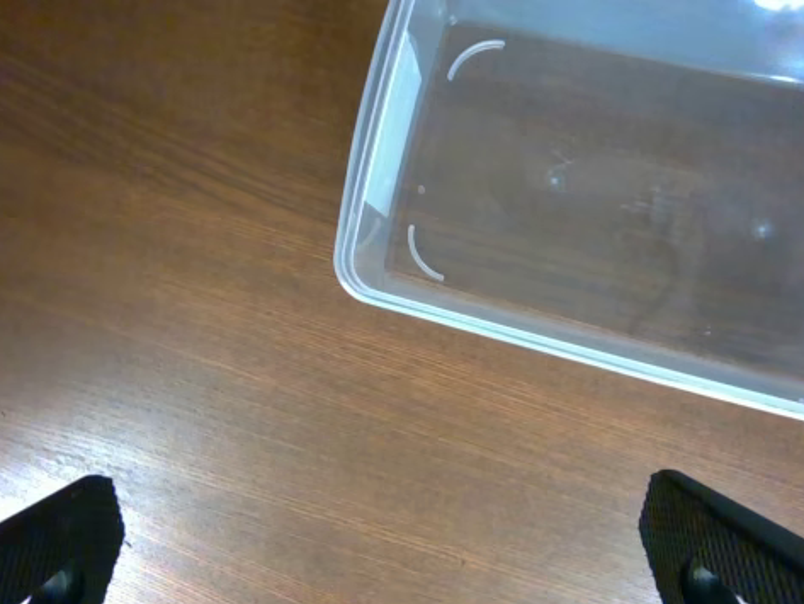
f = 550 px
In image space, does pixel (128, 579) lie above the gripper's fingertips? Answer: No.
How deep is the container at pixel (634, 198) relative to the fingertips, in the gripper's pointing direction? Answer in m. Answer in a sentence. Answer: The approach depth from the fingertips to the container at pixel (634, 198) is about 0.249 m.
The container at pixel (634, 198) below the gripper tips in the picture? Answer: No.
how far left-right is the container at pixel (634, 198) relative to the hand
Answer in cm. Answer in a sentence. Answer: To be in line with the container at pixel (634, 198), the fingertips should slide 14.7 cm right.
